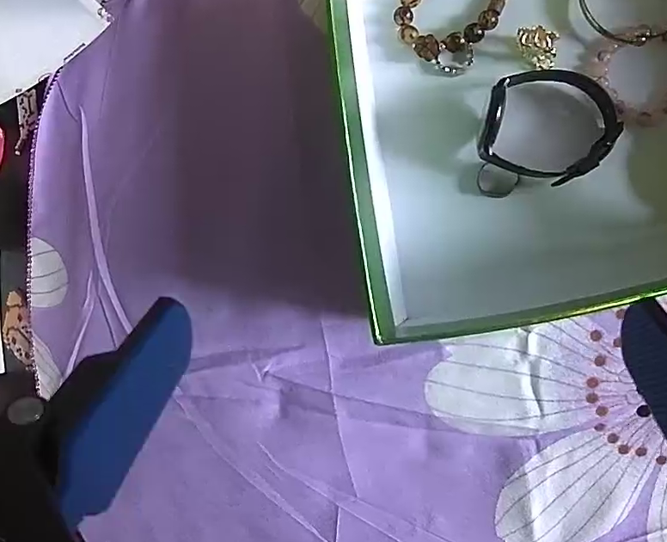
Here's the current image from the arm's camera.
(1) how far behind point [588, 206], depth-wise, is point [31, 130]? A rough figure will do.
Solution: about 0.10 meters
(2) What's the distance to point [392, 158] from the camera position? A rough figure will do.
Solution: about 0.27 meters
(3) How far is point [558, 514] from me, looking through this camera? A rough figure will do.
Solution: about 0.25 meters
(4) How far does point [286, 404] lie from the point of view of this shot? A rough figure will do.
Solution: about 0.29 meters
